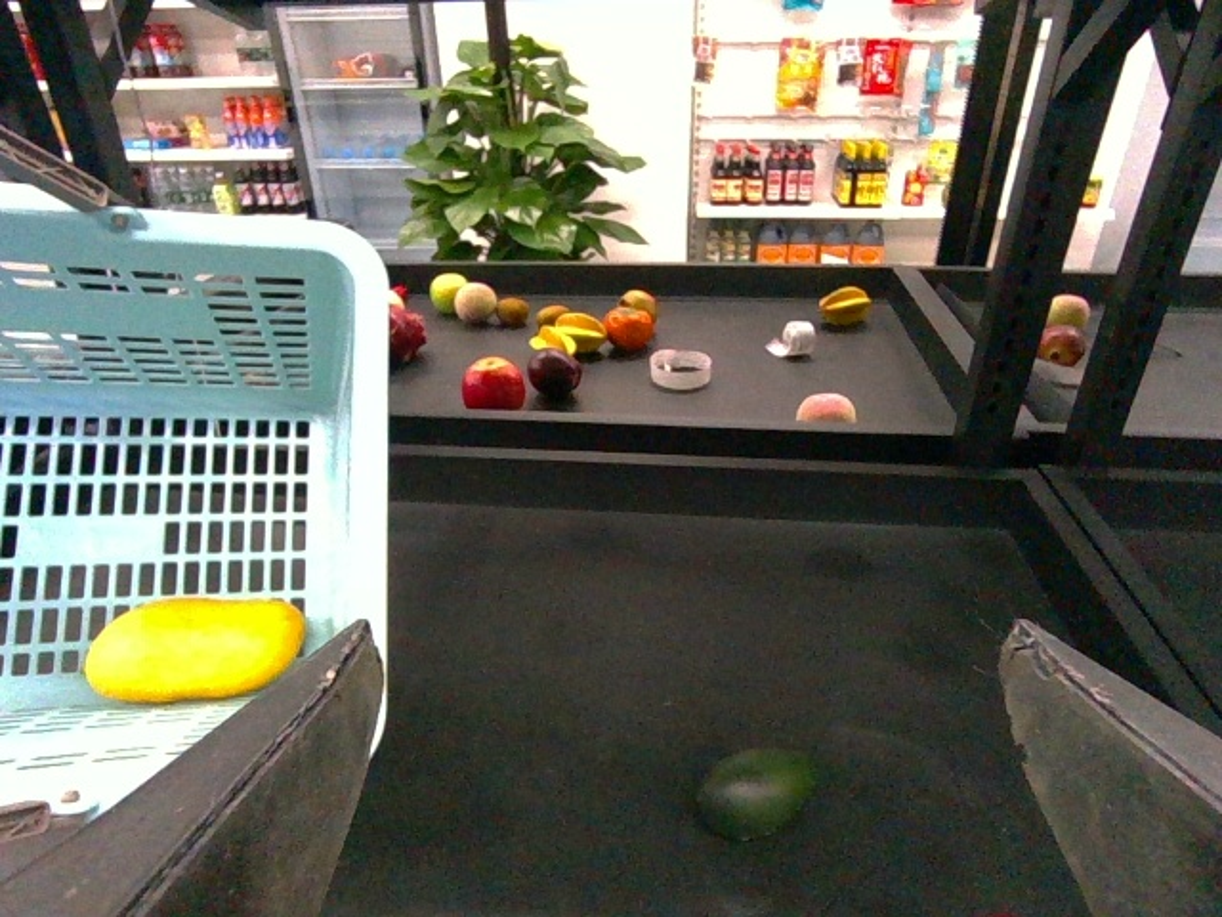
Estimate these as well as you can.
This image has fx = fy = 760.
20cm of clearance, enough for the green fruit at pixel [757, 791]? yes
